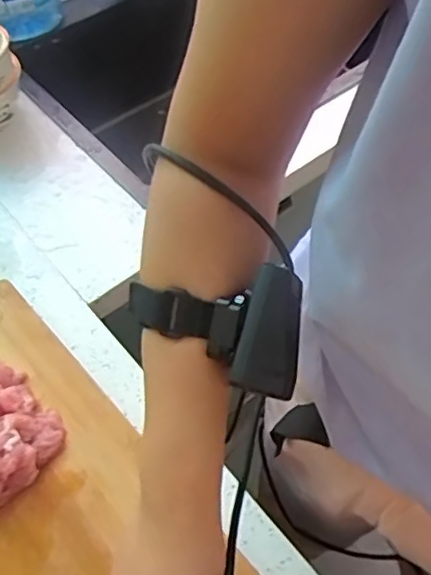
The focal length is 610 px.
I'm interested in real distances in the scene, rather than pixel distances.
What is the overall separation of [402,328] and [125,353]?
387 mm

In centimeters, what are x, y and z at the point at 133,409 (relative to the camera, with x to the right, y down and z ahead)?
(-7.7, 11.3, 56.8)

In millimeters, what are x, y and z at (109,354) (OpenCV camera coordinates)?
(-105, 66, 600)

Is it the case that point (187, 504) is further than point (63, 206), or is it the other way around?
point (63, 206)

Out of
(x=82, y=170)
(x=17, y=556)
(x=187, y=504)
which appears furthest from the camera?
(x=82, y=170)

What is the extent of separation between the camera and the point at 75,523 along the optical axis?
485 millimetres

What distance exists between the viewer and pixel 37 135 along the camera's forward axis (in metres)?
0.761

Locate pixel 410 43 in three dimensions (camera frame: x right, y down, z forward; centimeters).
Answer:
(6.1, -7.7, 19.3)

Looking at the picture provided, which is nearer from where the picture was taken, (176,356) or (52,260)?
(176,356)

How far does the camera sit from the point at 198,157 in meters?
0.340

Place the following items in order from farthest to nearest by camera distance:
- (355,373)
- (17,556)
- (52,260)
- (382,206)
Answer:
1. (52,260)
2. (17,556)
3. (355,373)
4. (382,206)

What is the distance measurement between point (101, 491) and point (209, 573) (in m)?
0.181

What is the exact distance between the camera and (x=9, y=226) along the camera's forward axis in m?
0.679

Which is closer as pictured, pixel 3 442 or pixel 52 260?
pixel 3 442

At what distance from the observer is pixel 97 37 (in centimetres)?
90.8

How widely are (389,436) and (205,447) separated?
0.098 meters

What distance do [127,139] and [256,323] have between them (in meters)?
0.822

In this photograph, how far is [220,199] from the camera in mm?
342

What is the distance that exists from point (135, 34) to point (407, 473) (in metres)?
0.834

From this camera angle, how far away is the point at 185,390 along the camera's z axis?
34.1 cm

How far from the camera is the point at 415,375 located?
26.2cm

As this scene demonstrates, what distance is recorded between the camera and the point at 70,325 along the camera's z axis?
2.010ft

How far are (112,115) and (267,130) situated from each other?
772mm
